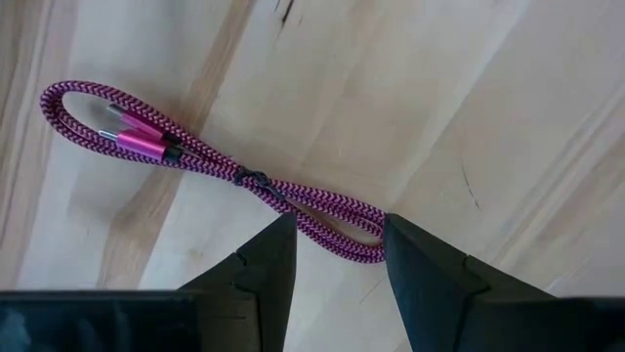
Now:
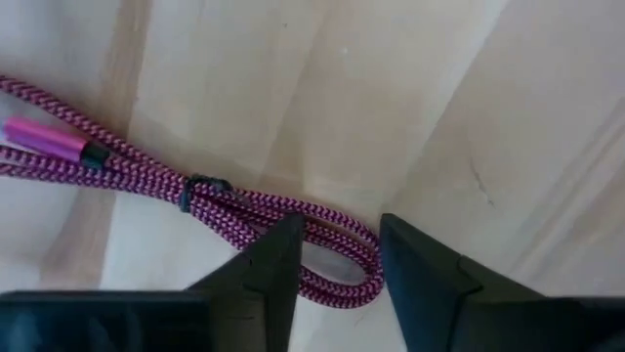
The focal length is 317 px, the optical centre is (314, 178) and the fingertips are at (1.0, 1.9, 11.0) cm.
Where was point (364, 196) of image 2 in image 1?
[377, 187]
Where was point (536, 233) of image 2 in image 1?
[513, 233]
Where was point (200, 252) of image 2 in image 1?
[244, 222]
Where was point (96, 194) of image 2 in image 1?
[168, 169]
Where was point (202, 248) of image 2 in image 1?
[247, 218]
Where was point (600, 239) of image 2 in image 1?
[562, 241]
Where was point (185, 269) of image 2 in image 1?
[228, 236]
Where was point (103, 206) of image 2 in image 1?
[172, 179]
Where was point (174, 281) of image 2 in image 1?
[218, 244]
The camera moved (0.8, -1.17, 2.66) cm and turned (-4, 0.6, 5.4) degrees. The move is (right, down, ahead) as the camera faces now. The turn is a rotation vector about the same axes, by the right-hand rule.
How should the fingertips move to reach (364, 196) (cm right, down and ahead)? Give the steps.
Same point in image 1: (377, 187)
Lens distortion: small
Corrected for the turn = (377, 187) rotated by (4, -0.6, -5.4) degrees = (373, 159)
Parallax in y = 159 − 196 = -37 px
Pixels from centre = 159 − 178 = -19 px
Depth = (focal length × move down − pixels from centre × move ahead) / parallax = (317 × (-1.17) − (-19) × 2.66) / (-37) = (-370.89 − (-50.54)) / (-37) = -320.35 / (-37) = 8.7 cm
Right of the camera = (x − centre x) × depth / focal length = (364 − 314) × 8.7 / 317 = 1.4 cm
Down from the camera = (y − centre y) × depth / focal length = (196 − 178) × 8.7 / 317 = 0.5 cm
From the fingertips = (right, down, depth) − fingertips = (1.4, 0.5, 8.7) − (1.0, 1.9, 11.0) = (0.4, -1.4, -2.3) cm
Would the fingertips close on that exact spot? no
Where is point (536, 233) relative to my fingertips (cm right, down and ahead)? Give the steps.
Same point in image 1: (513, 233)
Lens distortion: small
Corrected for the turn = (513, 233) rotated by (4, -0.6, -5.4) degrees = (510, 192)
Parallax in y = 192 − 233 = -41 px
Pixels from centre = 192 − 178 = 14 px
Depth = (focal length × move down − pixels from centre × move ahead) / parallax = (317 × (-1.17) − 14 × 2.66) / (-41) = (-370.89 − 37.24) / (-41) = -408.13 / (-41) = 10.0 cm
Right of the camera = (x − centre x) × depth / focal length = (536 − 314) × 10.0 / 317 = 7.0 cm
Down from the camera = (y − centre y) × depth / focal length = (233 − 178) × 10.0 / 317 = 1.7 cm
From the fingertips = (right, down, depth) − fingertips = (7.0, 1.7, 10.0) − (1.0, 1.9, 11.0) = (6.0, -0.2, -1.0) cm
Would the fingertips close on that exact spot? no
